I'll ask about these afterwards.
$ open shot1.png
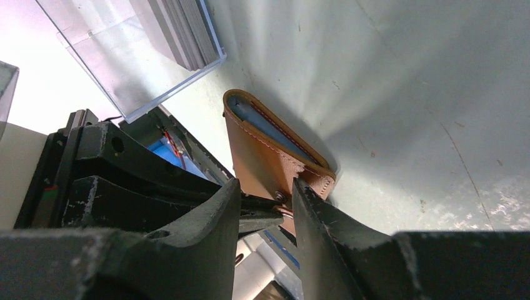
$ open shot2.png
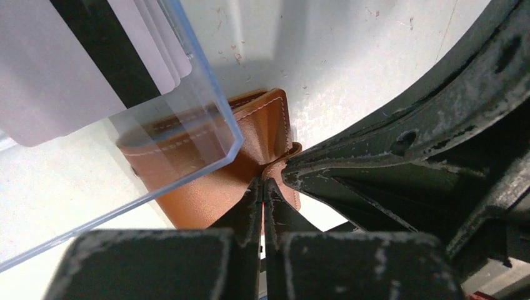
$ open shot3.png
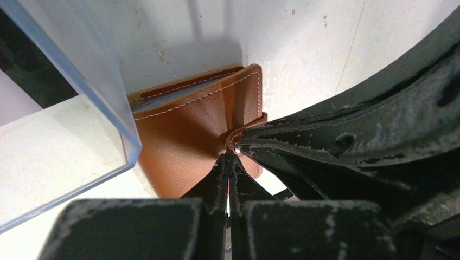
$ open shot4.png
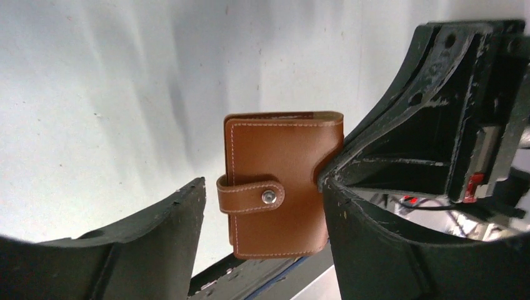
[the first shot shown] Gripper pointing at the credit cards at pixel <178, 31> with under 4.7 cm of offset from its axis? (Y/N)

N

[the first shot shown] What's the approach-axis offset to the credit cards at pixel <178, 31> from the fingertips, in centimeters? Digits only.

5.0

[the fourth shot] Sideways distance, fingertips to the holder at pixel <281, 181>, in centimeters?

1.1 to the right

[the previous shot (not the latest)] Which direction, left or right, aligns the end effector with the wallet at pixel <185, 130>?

left

